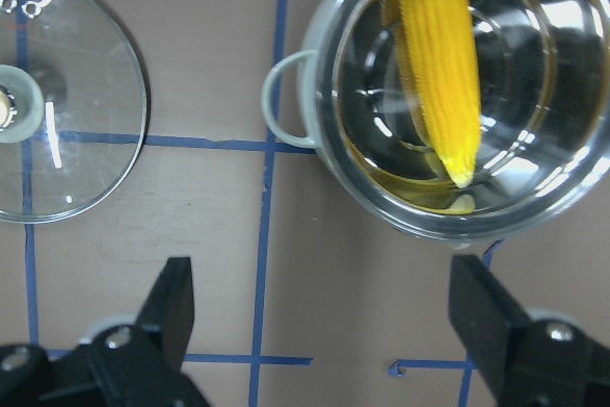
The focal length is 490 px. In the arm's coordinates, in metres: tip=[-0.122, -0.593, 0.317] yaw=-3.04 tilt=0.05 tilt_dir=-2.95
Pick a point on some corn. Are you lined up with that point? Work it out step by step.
Corn: at (443, 84)
Going straight down, the gripper lands at: (287, 129)
Offset right in the picture ≈ 0.118 m
Offset up in the picture ≈ 0.046 m
Picture right, in the arm's axes = (cos(yaw), sin(yaw)) = (cos(-3.04), sin(-3.04)) = (-0.995, -0.101)
Picture up, in the arm's axes = (-sin(yaw), cos(yaw)) = (0.101, -0.995)
Move = offset right × picture right + offset up × picture up = 0.118 × (-0.995, -0.101) + 0.046 × (0.101, -0.995) = (-0.113, -0.058) m
Goal = tip + move = (-0.122, -0.593) + (-0.113, -0.058) = (-0.235, -0.651) m
Distance to move = √((-0.113)² + (-0.058)²) = 0.127 m
Lined up (within 0.02 m)? 0.127 ≥ 0.02, so no
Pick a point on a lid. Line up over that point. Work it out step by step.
Lid: at (75, 152)
Going straight down, the gripper lands at: (287, 129)
Offset right in the picture ≈ -0.207 m
Offset up in the picture ≈ -0.019 m
Picture right, in the arm's axes = (cos(yaw), sin(yaw)) = (cos(-3.04), sin(-3.04)) = (-0.995, -0.101)
Picture up, in the arm's axes = (-sin(yaw), cos(yaw)) = (0.101, -0.995)
Move = offset right × picture right + offset up × picture up = -0.207 × (-0.995, -0.101) + (-0.019) × (0.101, -0.995) = (0.204, 0.040) m
Goal = tip + move = (-0.122, -0.593) + (0.204, 0.040) = (0.082, -0.553) m
Distance to move = √(0.204² + 0.040²) = 0.208 m
Lined up already (within 0.02 m)? 0.208 ≥ 0.02, so no
